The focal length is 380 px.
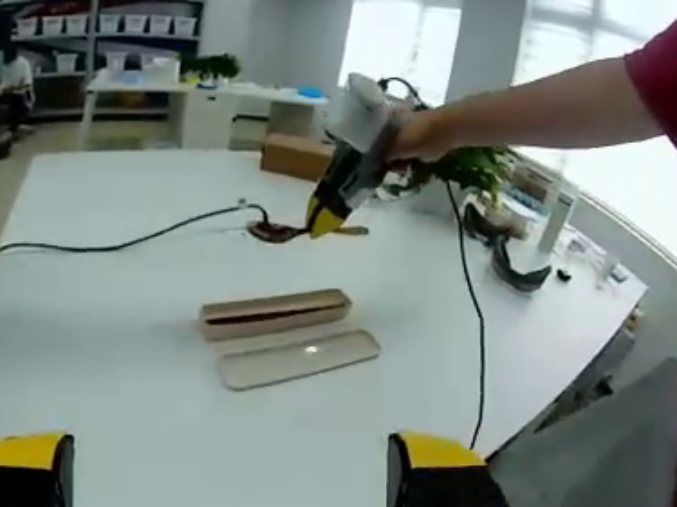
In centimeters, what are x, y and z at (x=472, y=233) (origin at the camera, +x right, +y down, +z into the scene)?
(42.3, -6.2, 114.9)

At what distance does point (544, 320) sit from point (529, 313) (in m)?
0.043

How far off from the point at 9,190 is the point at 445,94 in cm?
390.8

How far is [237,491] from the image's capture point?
30.8cm

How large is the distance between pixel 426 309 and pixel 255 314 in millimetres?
334

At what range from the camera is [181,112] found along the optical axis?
3040mm

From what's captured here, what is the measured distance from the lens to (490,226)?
3.780ft

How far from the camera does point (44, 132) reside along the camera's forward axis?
358.1 cm

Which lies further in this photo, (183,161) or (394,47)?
(394,47)

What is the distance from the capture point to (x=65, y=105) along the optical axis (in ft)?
14.240

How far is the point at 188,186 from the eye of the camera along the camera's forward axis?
91.8cm

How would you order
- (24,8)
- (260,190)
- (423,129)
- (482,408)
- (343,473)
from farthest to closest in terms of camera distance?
(24,8) > (260,190) > (482,408) > (423,129) > (343,473)

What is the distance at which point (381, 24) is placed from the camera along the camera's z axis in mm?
3923

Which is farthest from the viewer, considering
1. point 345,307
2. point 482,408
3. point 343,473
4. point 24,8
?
point 24,8

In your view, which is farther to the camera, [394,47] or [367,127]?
[394,47]

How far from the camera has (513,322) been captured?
2.453 feet

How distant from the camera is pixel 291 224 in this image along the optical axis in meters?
0.862

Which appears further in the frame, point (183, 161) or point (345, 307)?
point (183, 161)

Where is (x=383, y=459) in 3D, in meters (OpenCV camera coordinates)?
(0.063, 0.231, 0.392)

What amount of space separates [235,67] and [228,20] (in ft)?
8.334

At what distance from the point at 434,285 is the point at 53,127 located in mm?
5247

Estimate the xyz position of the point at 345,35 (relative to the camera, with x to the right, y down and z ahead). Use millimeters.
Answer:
(244, -2873, 4506)

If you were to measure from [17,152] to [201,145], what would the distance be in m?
2.159
